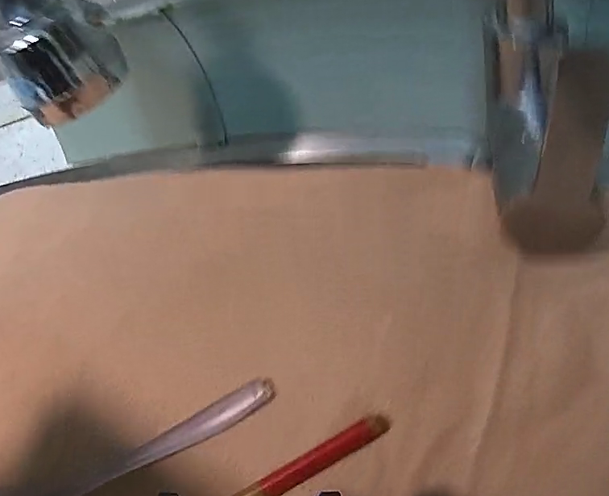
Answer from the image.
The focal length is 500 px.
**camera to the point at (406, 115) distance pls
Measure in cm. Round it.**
28

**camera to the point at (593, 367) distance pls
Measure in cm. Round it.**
16

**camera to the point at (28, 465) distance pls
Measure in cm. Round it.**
19

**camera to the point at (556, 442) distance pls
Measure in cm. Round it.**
15

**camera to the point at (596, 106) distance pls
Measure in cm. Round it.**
12

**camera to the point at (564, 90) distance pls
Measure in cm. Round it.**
12

